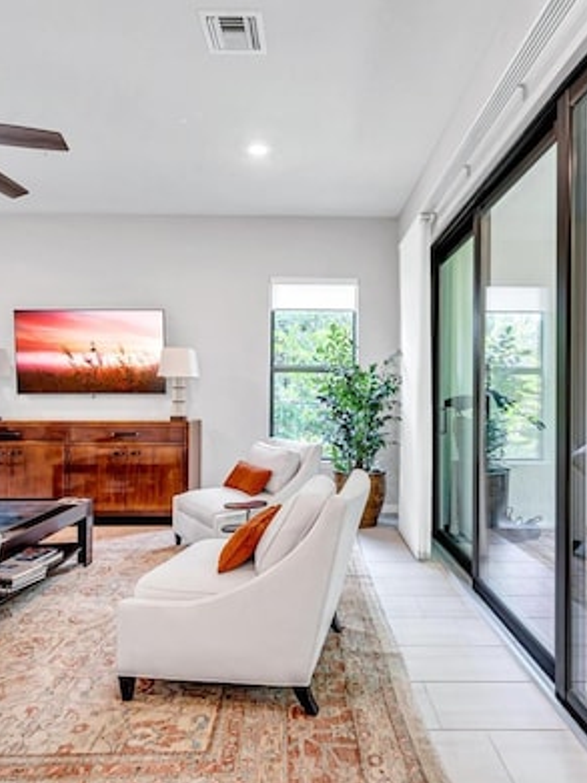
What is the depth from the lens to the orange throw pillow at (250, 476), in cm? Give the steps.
Opposite edges: (229, 472), (268, 485)
Physical span parallel to the image plane ≈ 30.1 cm
Apparent span = √((268 - 229)² + (485 - 472)²) = 41 px
Focal length ≈ 580 px
Distance from the camera = focal length · physical span / apparent span = 580 · 30.1 / 41 = 425.8 cm
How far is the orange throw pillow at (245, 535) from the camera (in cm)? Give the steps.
Opposite edges: (280, 505), (218, 572)
Physical span parallel to the image plane ≈ 36.3 cm
Apparent span = √((280 - 218)² + (572 - 505)²) = 91 px
Distance from the camera = focal length · physical span / apparent span = 580 · 36.3 / 91 = 231.4 cm
